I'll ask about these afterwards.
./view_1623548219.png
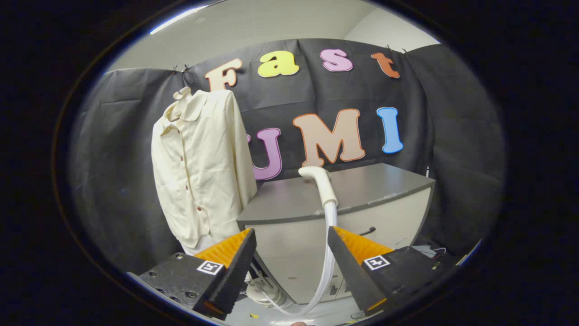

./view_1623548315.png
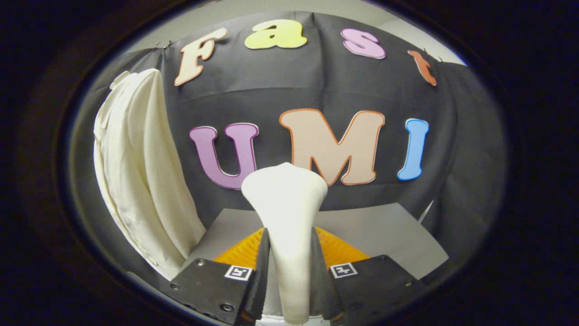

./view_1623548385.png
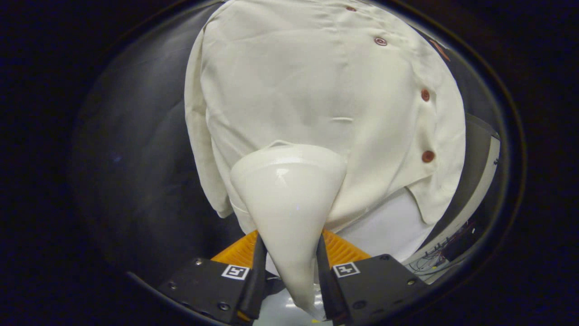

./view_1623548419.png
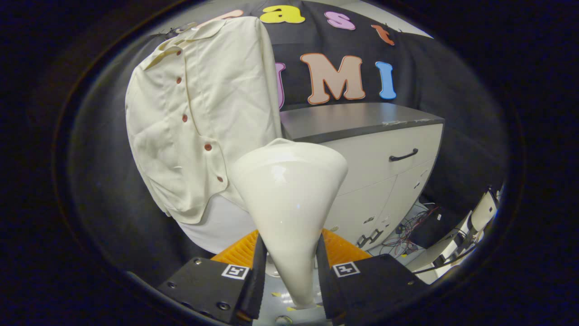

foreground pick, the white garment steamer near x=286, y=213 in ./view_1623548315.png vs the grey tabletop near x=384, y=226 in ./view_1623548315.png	the white garment steamer
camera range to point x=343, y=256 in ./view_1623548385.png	8.0 cm
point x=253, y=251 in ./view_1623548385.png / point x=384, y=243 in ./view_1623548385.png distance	21.4 cm
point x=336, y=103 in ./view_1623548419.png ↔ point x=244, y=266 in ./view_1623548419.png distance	69.0 cm
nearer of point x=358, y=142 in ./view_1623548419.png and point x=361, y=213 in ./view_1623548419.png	point x=358, y=142 in ./view_1623548419.png
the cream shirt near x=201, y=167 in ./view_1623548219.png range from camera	35.9 cm
